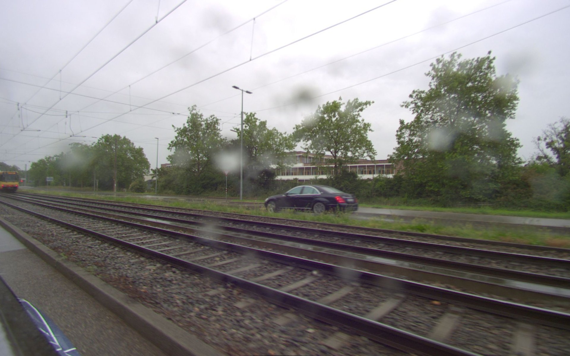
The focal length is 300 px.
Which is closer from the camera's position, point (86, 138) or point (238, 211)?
point (238, 211)

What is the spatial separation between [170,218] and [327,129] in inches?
841

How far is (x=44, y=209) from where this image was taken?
62.1 feet

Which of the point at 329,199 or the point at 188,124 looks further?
the point at 188,124

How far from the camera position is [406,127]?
31.4 metres

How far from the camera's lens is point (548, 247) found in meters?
6.22

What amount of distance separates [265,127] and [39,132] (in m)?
23.2

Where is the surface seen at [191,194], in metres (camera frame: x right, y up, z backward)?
(-14.26, -2.73, -47.21)

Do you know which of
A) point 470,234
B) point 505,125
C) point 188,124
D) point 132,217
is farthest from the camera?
point 188,124

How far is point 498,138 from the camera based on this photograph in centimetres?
2435

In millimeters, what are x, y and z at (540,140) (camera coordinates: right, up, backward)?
(31633, 4352, -36047)

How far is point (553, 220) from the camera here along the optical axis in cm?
1183

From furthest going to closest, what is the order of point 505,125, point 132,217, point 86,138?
point 86,138 > point 505,125 > point 132,217

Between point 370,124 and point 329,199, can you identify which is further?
point 370,124

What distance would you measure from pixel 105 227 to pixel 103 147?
7184 cm

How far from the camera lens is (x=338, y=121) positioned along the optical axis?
107 feet

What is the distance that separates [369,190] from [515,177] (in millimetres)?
12404

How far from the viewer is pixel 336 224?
9957 mm

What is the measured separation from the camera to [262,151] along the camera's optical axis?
37.0m

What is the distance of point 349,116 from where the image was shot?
31.9m

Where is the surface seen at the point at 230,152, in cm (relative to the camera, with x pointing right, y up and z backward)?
(-823, 383, -4831)

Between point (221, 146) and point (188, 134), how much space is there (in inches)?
250

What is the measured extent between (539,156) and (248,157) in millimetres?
35122
